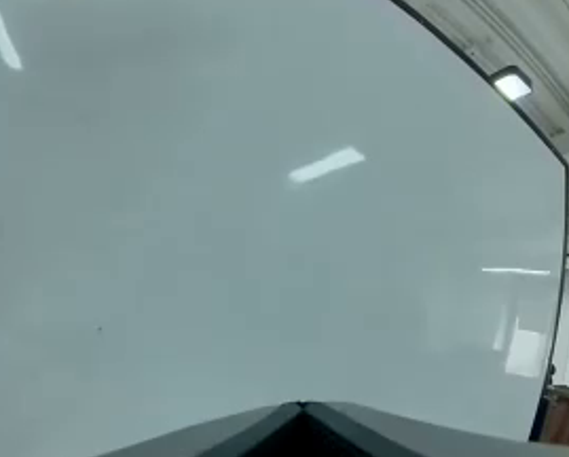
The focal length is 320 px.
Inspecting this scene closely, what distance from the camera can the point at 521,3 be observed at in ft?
4.038

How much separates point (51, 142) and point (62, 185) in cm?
4.0

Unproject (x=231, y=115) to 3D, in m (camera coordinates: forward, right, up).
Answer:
(0.316, -0.054, 0.115)

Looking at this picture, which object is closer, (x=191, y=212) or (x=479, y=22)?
(x=191, y=212)

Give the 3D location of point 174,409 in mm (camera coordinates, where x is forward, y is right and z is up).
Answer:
(268, -105, -168)

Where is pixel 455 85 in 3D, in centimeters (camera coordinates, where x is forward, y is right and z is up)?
(46.9, 28.3, 24.4)

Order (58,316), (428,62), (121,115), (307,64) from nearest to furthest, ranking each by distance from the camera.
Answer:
(58,316) → (121,115) → (307,64) → (428,62)

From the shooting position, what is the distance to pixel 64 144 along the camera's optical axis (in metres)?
0.254

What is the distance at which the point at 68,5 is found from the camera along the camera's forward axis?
10.16 inches

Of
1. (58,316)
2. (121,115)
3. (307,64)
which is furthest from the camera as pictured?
(307,64)

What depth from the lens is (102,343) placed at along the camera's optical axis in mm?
252

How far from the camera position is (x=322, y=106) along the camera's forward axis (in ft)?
1.179

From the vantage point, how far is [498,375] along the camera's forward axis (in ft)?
1.517

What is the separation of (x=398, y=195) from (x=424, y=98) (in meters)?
0.169

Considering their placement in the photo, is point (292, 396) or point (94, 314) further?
point (292, 396)

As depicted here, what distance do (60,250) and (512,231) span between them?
662mm

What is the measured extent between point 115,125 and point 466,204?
0.475m

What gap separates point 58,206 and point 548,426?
2.330 meters

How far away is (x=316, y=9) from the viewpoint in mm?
371

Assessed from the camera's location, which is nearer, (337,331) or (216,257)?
(216,257)

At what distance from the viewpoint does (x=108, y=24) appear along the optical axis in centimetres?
27.4

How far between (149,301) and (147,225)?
0.222ft

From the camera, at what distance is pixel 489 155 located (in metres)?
0.490
